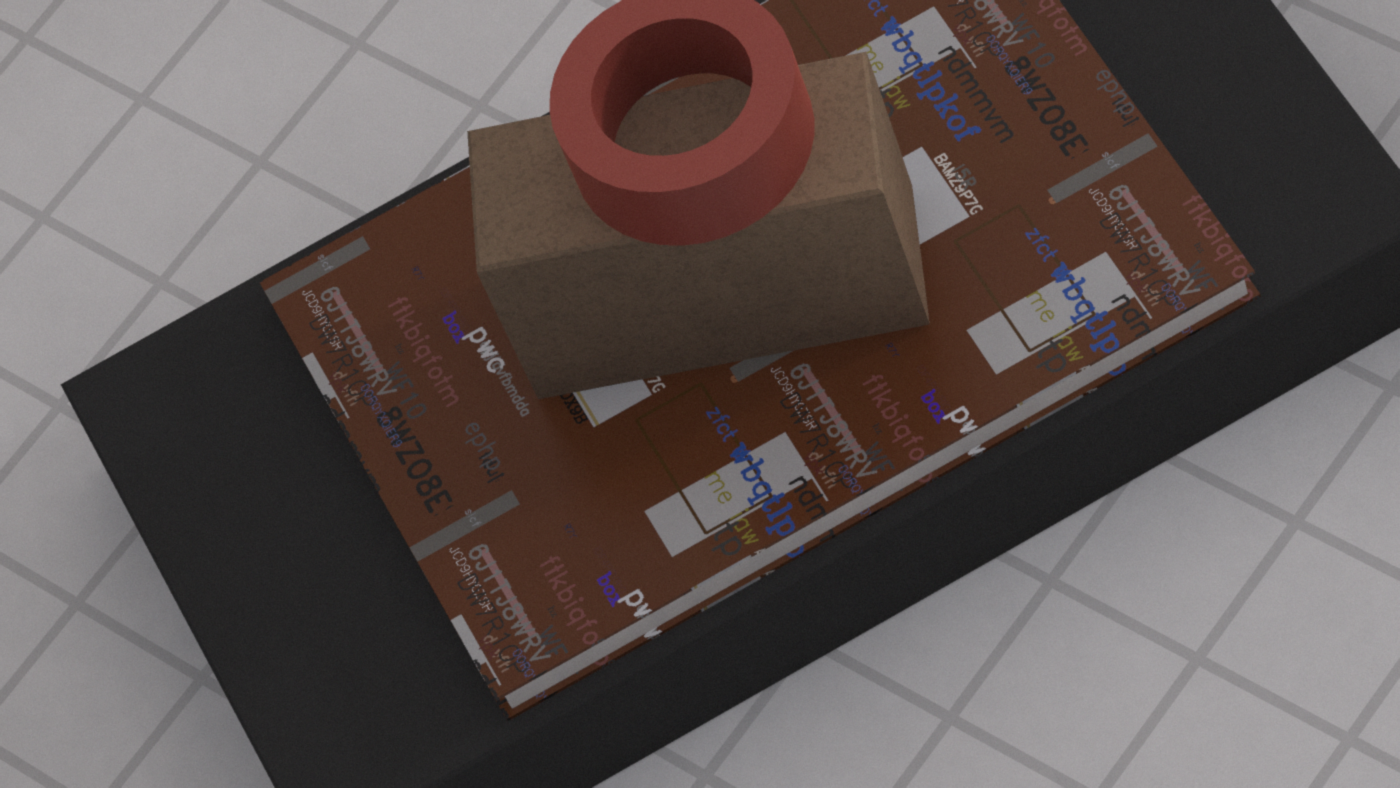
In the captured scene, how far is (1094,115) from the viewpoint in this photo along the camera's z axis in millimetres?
1049

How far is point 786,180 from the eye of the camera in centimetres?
99.1

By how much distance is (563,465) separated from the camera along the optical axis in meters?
1.033

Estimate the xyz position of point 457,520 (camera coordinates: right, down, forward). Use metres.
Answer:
(-0.049, 0.025, 1.032)

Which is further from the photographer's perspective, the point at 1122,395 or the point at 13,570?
the point at 13,570

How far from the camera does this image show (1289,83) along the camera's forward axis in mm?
1054

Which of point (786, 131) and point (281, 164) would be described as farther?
point (281, 164)

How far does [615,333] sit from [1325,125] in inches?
5.99

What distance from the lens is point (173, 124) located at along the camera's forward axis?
115.4cm

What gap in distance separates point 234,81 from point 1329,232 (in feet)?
0.869

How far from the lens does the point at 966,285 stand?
1034 millimetres

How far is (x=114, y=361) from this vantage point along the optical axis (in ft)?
3.556

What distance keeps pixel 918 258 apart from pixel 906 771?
103 millimetres

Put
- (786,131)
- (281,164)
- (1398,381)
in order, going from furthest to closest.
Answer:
(281,164)
(1398,381)
(786,131)

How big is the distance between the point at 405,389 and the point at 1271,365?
176mm

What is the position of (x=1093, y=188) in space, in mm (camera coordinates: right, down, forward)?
(80, -42, 1039)

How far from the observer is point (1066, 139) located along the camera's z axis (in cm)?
104.7
